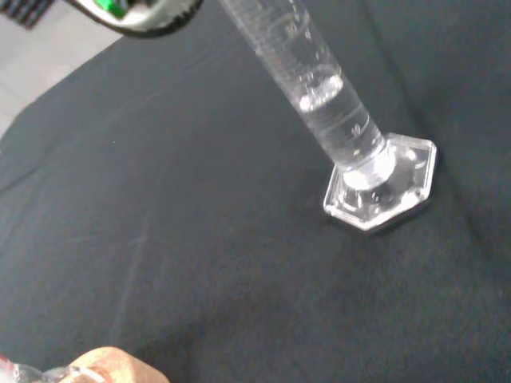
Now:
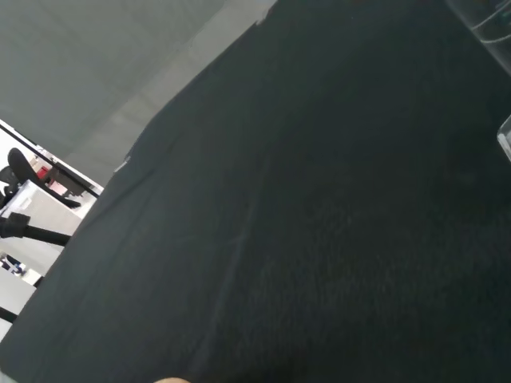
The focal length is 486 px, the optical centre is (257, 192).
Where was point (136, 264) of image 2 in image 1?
[30, 262]
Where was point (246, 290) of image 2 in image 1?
[149, 282]
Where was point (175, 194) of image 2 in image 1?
[65, 196]
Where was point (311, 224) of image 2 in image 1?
[202, 230]
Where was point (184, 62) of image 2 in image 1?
[49, 49]
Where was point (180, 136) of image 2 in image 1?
[62, 137]
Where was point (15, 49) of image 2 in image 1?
out of view
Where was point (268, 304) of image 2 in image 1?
[170, 291]
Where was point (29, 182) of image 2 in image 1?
out of view
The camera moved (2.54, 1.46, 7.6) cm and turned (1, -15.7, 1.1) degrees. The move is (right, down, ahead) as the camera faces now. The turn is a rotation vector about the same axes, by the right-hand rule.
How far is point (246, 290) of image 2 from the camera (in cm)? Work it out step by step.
In image 1: (149, 282)
Lens distortion: small
Corrected for the turn = (149, 282) rotated by (-1, 15.7, -1.1) degrees = (286, 290)
Parallax in x = 286 - 246 = 40 px
Pixels from centre = 286 - 257 = 29 px
Depth = (focal length * move right - pixels from centre * move ahead) / parallax = (486 * 2.54 - 29 * 7.6) / 40 = (1234.44 - 220.4) / 40 = 1014.04 / 40 = 25.4 cm
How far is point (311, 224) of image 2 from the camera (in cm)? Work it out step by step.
In image 1: (202, 230)
Lens distortion: small
Corrected for the turn = (202, 230) rotated by (-1, 15.7, -1.1) degrees = (337, 239)
Parallax in x = 337 - 311 = 26 px
Pixels from centre = 337 - 257 = 80 px
Depth = (focal length * move right - pixels from centre * move ahead) / parallax = (486 * 2.54 - 80 * 7.6) / 26 = (1234.44 - 608) / 26 = 626.44 / 26 = 24.1 cm
